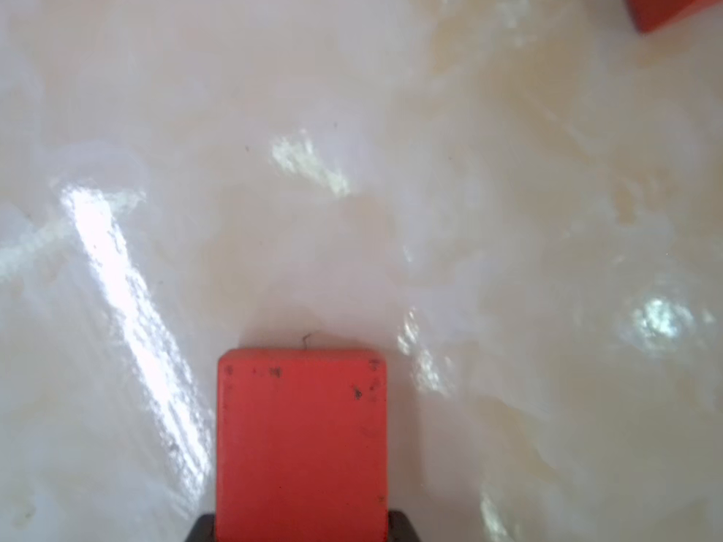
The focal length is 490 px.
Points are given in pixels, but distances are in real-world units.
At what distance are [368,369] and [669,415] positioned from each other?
0.216 feet

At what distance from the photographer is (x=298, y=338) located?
0.338ft

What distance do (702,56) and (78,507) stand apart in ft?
0.513

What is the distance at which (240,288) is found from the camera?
10.2cm

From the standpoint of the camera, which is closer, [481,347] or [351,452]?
[351,452]

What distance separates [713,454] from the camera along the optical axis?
0.110m

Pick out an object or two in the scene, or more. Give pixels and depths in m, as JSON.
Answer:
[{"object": "red block", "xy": [300, 485], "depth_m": 0.084}]

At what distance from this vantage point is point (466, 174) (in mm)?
104

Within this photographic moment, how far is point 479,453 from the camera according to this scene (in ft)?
0.354

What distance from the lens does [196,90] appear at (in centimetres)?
10.0

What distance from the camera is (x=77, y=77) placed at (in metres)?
0.099

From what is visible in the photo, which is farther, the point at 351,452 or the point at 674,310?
the point at 674,310

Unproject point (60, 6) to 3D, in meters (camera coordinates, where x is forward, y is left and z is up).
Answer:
(0.098, 0.066, 0.054)

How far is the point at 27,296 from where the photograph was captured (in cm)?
10.0

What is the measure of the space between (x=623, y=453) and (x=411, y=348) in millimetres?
47

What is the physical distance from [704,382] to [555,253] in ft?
0.124

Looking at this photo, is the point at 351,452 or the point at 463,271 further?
the point at 463,271

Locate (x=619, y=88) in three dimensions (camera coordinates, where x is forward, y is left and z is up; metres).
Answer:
(0.104, -0.049, 0.033)
